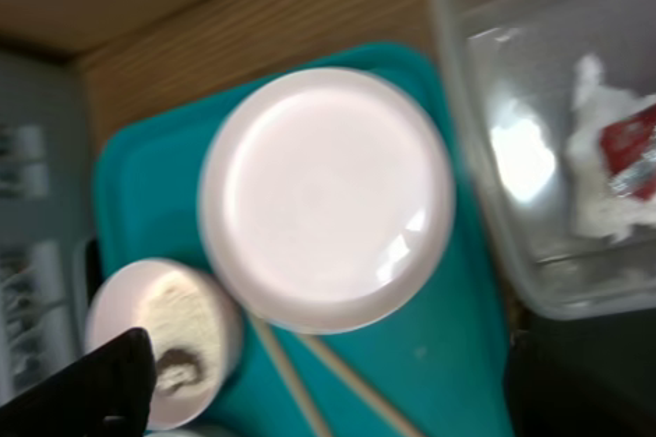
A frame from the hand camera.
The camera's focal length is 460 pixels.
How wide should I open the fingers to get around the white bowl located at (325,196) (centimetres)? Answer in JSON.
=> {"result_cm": 18.8}
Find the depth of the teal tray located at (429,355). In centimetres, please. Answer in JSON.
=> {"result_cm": 30.7}
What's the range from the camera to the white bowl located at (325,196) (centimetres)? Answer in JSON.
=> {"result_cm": 33.5}
